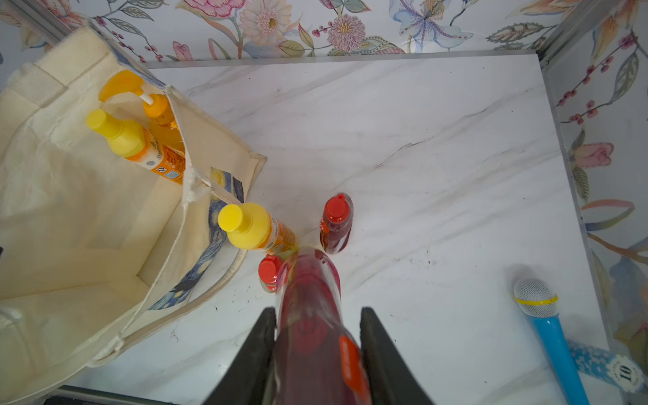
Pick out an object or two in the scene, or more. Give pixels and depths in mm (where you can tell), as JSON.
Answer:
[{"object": "blue toy microphone", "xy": [547, 326], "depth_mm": 345}, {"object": "dark-red bottle", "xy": [336, 225], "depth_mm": 275}, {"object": "blue dotted chip", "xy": [623, 373]}]

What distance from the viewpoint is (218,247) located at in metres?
0.38

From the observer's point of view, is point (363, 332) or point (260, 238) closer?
point (363, 332)

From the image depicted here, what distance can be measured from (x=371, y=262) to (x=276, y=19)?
549 mm

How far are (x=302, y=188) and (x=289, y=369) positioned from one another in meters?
0.43

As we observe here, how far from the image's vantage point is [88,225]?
0.36 meters

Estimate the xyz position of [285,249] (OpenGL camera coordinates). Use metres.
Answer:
(-0.051, -0.084, -0.371)

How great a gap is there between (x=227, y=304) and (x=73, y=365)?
0.24 m

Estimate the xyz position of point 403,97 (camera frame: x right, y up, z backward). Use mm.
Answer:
(200, 207, -521)

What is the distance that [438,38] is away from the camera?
54.7 cm

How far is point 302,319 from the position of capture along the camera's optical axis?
0.08 meters

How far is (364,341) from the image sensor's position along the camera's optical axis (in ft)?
0.25

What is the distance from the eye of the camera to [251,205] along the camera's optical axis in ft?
0.90

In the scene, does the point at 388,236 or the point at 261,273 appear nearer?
the point at 261,273

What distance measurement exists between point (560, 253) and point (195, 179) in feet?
1.95

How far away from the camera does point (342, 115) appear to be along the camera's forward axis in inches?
20.81

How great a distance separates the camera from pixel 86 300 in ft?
1.10

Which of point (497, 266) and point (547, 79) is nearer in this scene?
point (497, 266)
